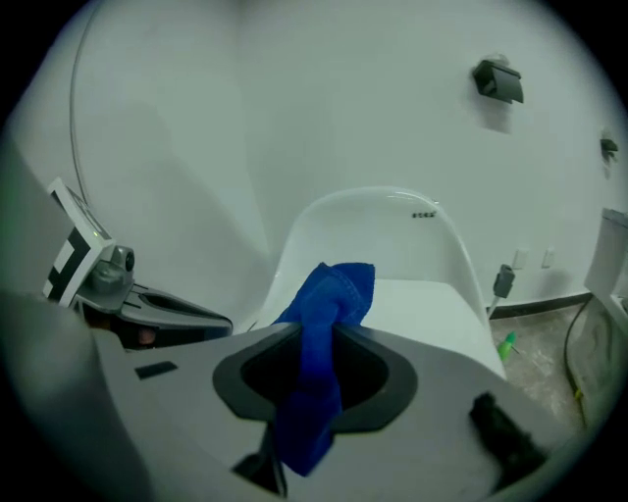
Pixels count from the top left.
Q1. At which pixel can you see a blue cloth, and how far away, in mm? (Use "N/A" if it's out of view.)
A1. 323,344, 95 mm

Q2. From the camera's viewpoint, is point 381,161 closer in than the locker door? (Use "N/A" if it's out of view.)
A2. N/A

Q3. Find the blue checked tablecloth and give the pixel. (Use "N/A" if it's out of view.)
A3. N/A

